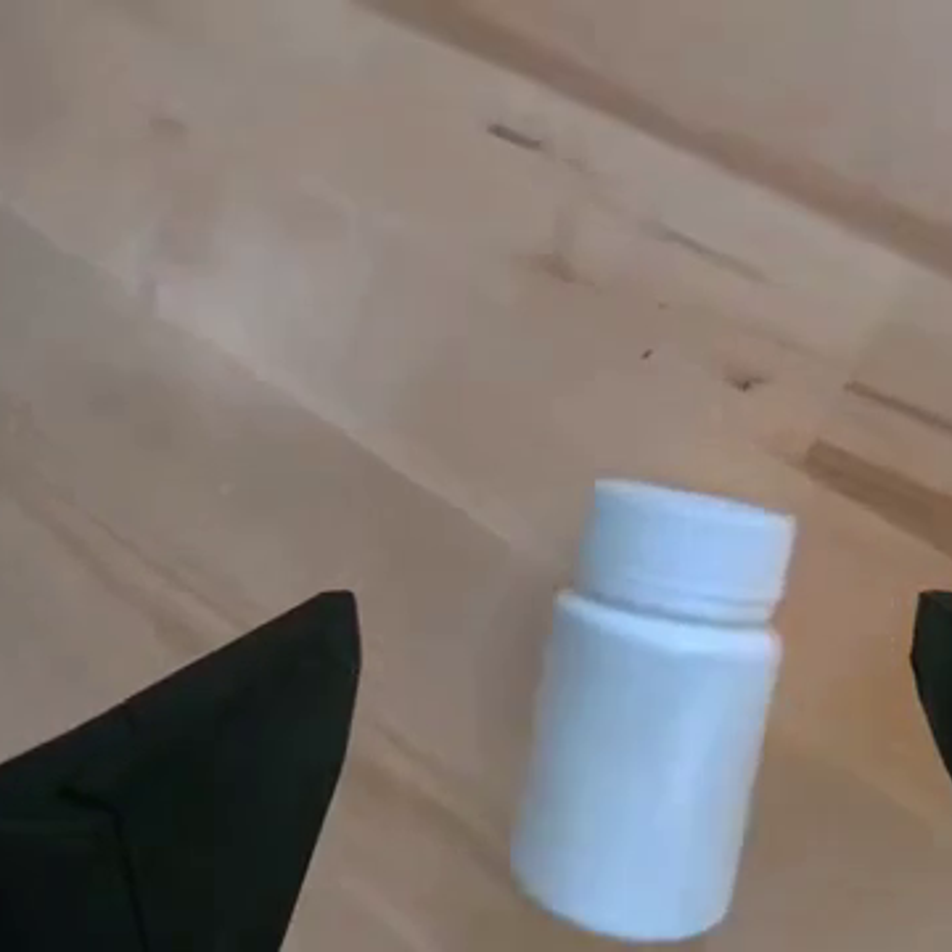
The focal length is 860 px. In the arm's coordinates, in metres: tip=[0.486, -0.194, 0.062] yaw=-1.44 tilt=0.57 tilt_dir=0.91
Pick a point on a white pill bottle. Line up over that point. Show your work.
White pill bottle: at (662, 646)
Where the gripper would land: (706, 602)
Offset right in the image ≈ -0.006 m
Offset up in the image ≈ -0.007 m
Image right, in the arm's axes = (cos(yaw), sin(yaw)) = (cos(-1.44), sin(-1.44)) = (0.130, -0.991)
Image up, in the arm's axes = (-sin(yaw), cos(yaw)) = (0.991, 0.130)
Move = offset right × image right + offset up × image up = -0.006 × (0.130, -0.991) + (-0.007) × (0.991, 0.130) = (-0.008, 0.005) m
Target = tip + move = (0.486, -0.194) + (-0.008, 0.005) = (0.478, -0.189) m
Distance to move = √((-0.008)² + 0.005²) = 0.009 m
Lined up before the move (within 0.02 m)? 0.009 < 0.02, so yes
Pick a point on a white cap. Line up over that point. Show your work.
White cap: at (686, 551)
Where the gripper would land: (706, 602)
Offset right in the image ≈ -0.003 m
Offset up in the image ≈ 0.007 m
Image right, in the arm's axes = (cos(yaw), sin(yaw)) = (cos(-1.44), sin(-1.44)) = (0.130, -0.991)
Image up, in the arm's axes = (-sin(yaw), cos(yaw)) = (0.991, 0.130)
Move = offset right × image right + offset up × image up = -0.003 × (0.130, -0.991) + 0.007 × (0.991, 0.130) = (0.007, 0.004) m
Target = tip + move = (0.486, -0.194) + (0.007, 0.004) = (0.493, -0.190) m
Distance to move = √(0.007² + 0.004²) = 0.008 m
Lined up before the move (within 0.02 m)? 0.008 < 0.02, so yes
